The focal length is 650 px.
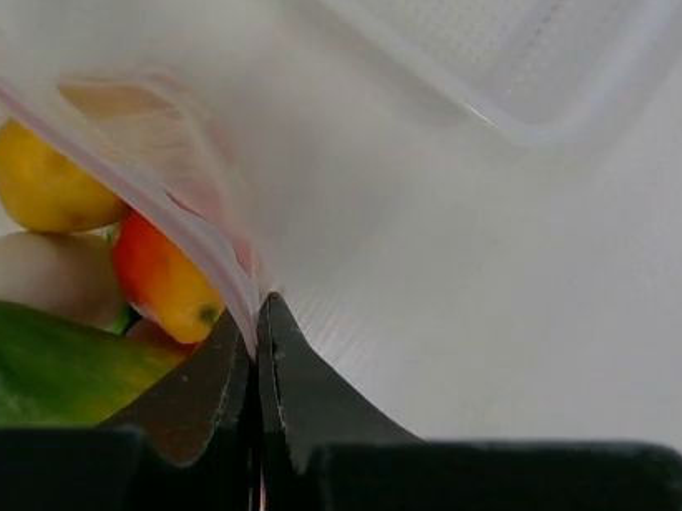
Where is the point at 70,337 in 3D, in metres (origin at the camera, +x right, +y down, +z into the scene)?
(-0.095, 0.029, 0.221)

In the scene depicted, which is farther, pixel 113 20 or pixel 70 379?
pixel 113 20

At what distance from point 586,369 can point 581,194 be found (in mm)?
127

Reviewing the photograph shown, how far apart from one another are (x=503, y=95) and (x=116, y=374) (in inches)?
13.78

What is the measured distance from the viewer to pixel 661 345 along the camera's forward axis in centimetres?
51.0

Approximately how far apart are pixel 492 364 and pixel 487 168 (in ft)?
0.456

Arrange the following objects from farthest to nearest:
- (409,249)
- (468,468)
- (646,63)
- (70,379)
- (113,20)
1. (646,63)
2. (409,249)
3. (113,20)
4. (70,379)
5. (468,468)

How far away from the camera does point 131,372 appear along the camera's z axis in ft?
0.716

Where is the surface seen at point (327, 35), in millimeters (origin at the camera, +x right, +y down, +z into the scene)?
(-9, -151, 440)

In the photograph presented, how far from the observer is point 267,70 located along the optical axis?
43.2 centimetres

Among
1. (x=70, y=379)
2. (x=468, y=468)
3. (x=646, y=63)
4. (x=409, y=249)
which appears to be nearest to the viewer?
(x=468, y=468)

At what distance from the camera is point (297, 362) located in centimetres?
10.3

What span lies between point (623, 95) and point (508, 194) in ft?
0.382

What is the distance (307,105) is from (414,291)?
0.486 ft

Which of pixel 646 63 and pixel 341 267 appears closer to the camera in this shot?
pixel 341 267

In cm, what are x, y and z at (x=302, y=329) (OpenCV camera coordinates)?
(-2.7, 5.0, 44.7)

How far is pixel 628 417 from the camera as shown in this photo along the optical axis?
506 mm

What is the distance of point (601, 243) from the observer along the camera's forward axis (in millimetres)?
495

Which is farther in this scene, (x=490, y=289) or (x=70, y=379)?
(x=490, y=289)

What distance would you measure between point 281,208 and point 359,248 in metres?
0.061

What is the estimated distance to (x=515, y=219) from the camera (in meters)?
0.478

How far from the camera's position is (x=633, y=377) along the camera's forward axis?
1.659 feet

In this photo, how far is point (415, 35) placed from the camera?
1.482ft
